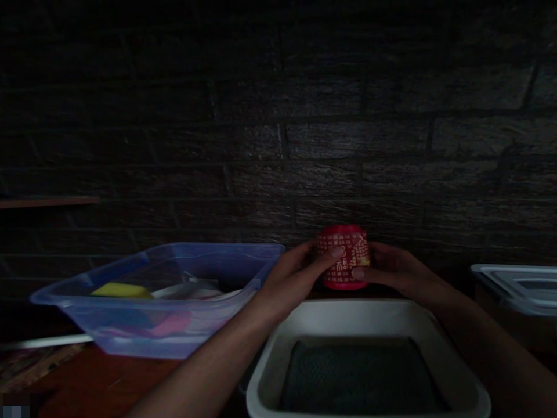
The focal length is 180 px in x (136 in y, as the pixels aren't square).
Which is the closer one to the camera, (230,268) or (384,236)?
(384,236)

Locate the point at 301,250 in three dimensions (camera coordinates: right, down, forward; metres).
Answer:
(0.034, 0.078, 0.259)

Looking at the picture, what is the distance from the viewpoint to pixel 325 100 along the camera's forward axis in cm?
36.3

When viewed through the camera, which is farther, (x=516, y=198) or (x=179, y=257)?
(x=179, y=257)

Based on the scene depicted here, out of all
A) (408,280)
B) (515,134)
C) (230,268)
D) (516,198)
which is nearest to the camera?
(408,280)

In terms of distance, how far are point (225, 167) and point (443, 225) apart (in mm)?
551

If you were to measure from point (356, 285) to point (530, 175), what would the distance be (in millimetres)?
478

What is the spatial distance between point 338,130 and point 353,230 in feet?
0.959

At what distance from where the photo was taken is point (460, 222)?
0.327 metres

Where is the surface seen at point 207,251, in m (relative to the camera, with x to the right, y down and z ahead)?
(-0.170, 0.146, 0.548)

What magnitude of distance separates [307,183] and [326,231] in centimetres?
21.3

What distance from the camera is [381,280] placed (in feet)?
0.635

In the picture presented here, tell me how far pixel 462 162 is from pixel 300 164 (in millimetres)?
352

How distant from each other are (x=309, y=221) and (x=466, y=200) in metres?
0.375

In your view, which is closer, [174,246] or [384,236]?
[384,236]

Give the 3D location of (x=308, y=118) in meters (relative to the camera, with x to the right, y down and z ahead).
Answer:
(0.064, -0.254, 0.387)

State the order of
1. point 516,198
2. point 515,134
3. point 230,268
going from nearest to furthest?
point 515,134 → point 516,198 → point 230,268

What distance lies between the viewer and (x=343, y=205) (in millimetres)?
414

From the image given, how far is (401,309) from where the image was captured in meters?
0.256

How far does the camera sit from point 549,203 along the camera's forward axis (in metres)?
0.246

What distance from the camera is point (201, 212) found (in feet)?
1.823

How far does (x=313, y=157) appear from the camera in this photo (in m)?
0.408

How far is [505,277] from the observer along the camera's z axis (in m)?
0.253
